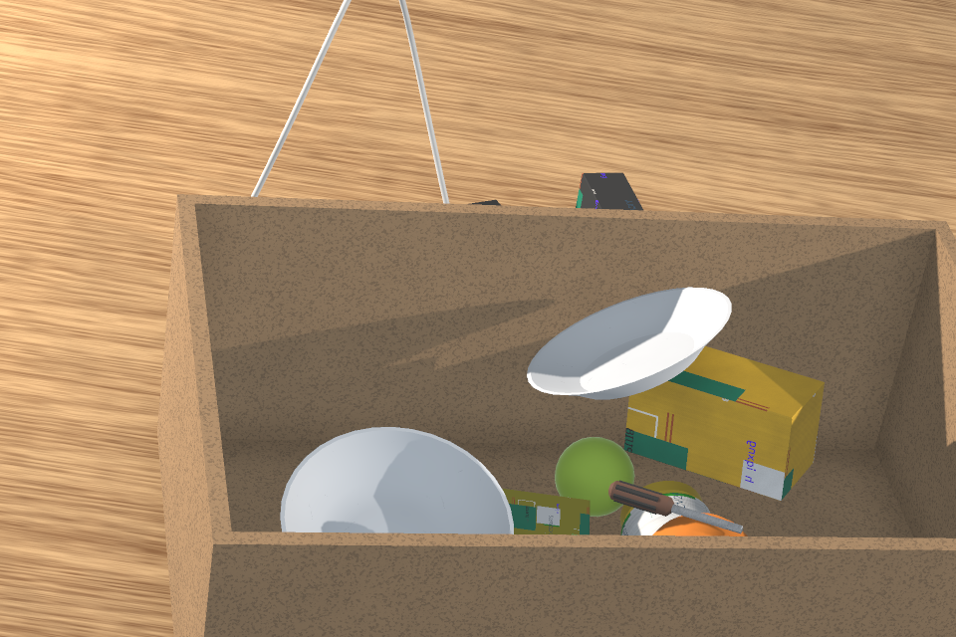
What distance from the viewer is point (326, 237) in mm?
1932

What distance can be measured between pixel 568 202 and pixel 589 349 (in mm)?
455

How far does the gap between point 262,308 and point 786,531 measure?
1.463 feet

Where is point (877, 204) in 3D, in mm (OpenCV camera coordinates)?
(382, -109, 2470)

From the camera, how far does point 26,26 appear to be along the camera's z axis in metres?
2.53

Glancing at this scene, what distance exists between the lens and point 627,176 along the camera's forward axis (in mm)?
2449

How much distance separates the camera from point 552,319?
2.01 meters

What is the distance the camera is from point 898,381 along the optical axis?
2082 mm

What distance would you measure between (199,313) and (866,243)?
0.55 m

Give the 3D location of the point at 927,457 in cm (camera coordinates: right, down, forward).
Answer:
(35.0, 10.8, 201.7)

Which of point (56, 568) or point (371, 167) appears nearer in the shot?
point (56, 568)

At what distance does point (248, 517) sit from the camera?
1.95 meters

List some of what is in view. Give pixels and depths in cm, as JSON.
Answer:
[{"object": "screwdriver", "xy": [661, 505], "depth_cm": 178.4}]

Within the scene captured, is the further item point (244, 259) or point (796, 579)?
point (244, 259)

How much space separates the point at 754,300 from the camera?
2026 millimetres

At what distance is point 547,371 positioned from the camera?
1.93 meters

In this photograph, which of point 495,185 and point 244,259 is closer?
point 244,259

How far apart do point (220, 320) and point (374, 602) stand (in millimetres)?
398
